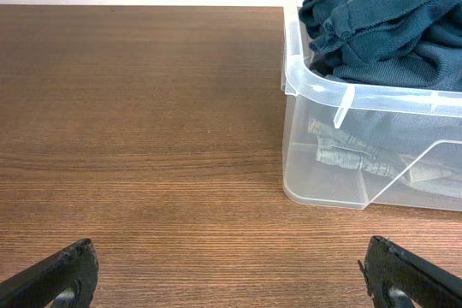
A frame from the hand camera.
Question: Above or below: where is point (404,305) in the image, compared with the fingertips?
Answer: below

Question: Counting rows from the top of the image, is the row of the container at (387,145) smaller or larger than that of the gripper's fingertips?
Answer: smaller

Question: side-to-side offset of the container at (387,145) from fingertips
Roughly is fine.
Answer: 10 cm to the right

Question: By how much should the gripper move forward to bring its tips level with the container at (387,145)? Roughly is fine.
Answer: about 9 cm

